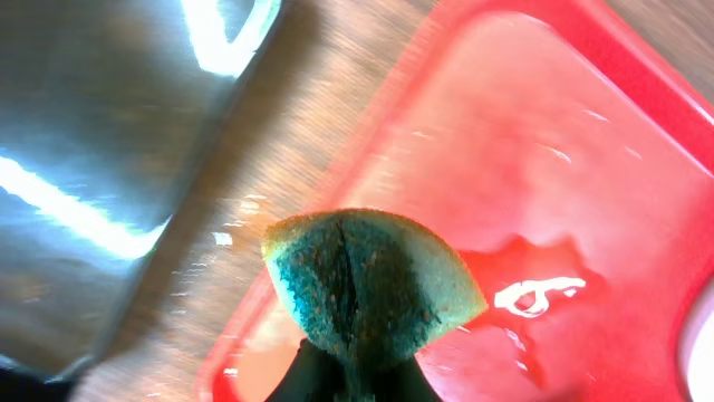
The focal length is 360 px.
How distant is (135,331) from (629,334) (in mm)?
302

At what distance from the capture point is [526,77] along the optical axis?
0.178m

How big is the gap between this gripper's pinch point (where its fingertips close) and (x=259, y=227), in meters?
0.112

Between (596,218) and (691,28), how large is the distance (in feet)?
0.341

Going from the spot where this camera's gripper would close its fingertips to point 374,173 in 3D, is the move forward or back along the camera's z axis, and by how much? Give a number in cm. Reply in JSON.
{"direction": "forward", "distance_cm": 9.2}

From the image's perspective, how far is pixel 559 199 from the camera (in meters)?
0.198

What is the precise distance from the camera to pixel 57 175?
0.576 ft

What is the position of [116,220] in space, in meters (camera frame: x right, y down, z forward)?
(-0.124, 0.009, 0.184)

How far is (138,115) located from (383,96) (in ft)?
0.384

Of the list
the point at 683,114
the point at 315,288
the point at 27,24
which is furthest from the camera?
the point at 683,114

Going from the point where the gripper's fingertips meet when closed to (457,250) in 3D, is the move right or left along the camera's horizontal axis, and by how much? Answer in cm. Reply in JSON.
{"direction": "right", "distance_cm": 5.7}

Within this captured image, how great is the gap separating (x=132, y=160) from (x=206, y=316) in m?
0.094

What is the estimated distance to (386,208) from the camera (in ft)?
0.631

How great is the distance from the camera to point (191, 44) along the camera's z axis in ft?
0.537

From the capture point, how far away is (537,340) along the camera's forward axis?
0.225m

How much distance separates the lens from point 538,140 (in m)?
0.188

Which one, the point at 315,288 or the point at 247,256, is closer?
the point at 315,288

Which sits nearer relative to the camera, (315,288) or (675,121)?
(315,288)

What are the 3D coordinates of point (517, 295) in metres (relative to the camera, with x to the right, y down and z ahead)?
(0.095, 0.055, 0.214)

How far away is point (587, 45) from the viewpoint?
0.567 feet

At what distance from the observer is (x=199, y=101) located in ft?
0.560

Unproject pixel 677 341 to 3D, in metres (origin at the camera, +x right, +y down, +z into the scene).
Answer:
(0.208, 0.090, 0.233)

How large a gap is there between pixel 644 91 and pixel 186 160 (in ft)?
0.760

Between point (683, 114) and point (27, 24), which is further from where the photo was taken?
point (683, 114)

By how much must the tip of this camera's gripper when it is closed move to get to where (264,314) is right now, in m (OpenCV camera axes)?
(-0.052, 0.031, 0.112)

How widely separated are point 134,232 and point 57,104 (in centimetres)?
6.9

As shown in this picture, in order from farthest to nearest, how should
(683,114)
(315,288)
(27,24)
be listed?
(683,114)
(27,24)
(315,288)
